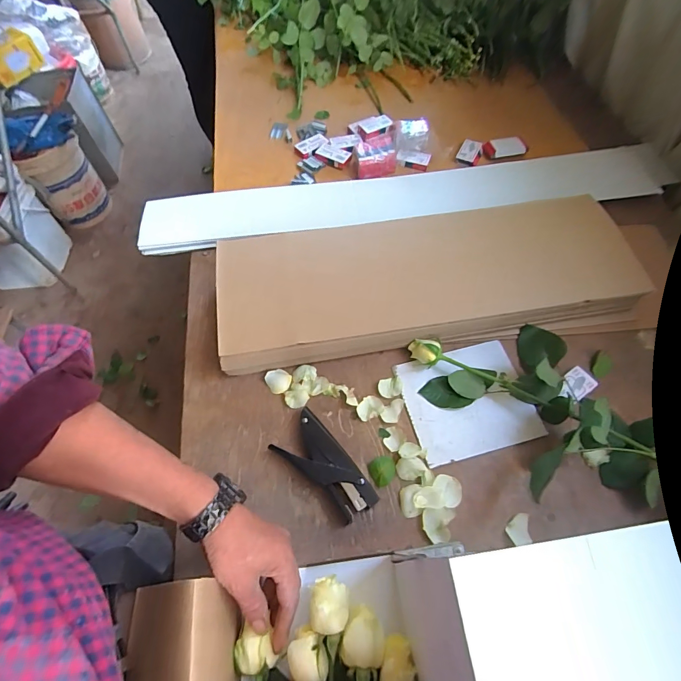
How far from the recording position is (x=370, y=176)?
2.493 ft

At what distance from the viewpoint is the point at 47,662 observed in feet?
0.674

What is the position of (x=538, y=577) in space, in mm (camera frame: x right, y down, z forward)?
(144, 172, 279)

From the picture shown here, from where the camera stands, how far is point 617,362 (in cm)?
58.4

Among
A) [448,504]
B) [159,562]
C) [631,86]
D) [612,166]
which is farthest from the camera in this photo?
[631,86]

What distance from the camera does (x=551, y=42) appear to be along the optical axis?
972mm

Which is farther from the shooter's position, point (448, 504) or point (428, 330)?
point (428, 330)

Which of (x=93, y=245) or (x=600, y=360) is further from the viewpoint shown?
(x=93, y=245)

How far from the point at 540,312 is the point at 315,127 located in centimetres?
62.3

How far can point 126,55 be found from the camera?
209.1 cm

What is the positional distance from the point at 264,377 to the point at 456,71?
0.905 m

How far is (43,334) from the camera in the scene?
330 mm

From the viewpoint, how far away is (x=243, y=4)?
3.537ft

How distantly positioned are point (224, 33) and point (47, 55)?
45.47 inches

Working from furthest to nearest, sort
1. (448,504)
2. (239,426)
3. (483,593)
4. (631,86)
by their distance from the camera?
(631,86)
(239,426)
(448,504)
(483,593)

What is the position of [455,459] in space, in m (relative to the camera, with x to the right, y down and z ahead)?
(0.152, 0.158, 0.509)

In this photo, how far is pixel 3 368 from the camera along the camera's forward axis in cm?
29.9

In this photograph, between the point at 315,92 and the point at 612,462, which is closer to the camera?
the point at 612,462

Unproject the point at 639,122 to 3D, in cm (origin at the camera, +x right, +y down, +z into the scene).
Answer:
(65.9, -47.9, 84.5)

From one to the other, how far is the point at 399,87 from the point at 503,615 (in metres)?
1.033

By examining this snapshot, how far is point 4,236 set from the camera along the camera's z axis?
126.3 centimetres

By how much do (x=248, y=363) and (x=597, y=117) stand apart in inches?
39.86

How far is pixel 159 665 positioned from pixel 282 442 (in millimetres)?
265
